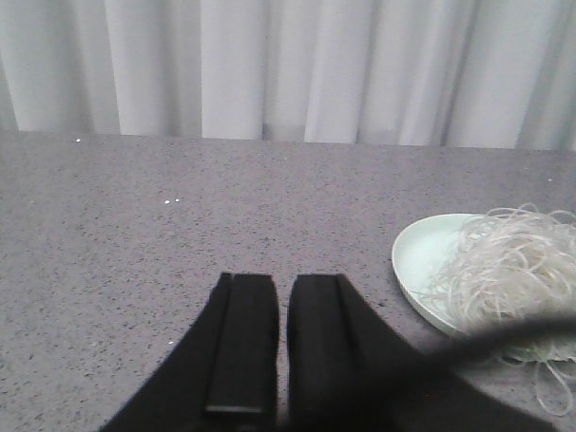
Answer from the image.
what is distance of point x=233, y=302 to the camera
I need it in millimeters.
Roughly 99 mm.
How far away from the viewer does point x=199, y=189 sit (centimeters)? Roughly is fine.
Its depth is about 57 cm.
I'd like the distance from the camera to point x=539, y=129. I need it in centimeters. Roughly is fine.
Close to 72 cm.
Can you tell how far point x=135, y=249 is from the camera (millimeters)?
467 mm.
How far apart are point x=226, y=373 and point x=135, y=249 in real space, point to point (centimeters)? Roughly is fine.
It comes to 41 cm.
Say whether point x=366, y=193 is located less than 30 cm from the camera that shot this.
no
